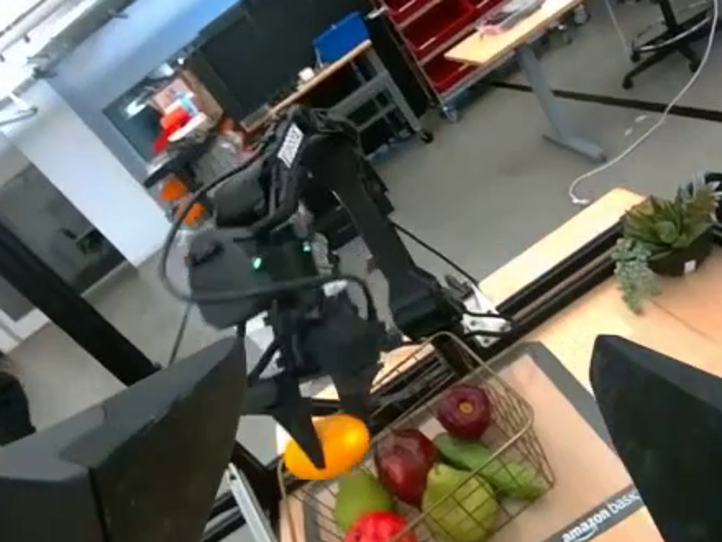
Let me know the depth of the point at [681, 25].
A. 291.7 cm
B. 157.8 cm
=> A
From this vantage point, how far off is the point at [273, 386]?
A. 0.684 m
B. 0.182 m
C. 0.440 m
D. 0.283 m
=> C
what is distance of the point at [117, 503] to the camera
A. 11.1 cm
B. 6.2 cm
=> B
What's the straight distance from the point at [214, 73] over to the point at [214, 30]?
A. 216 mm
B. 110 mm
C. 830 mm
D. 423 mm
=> D
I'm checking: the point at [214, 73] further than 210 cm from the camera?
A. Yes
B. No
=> A
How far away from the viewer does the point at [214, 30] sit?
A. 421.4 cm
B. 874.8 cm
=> A
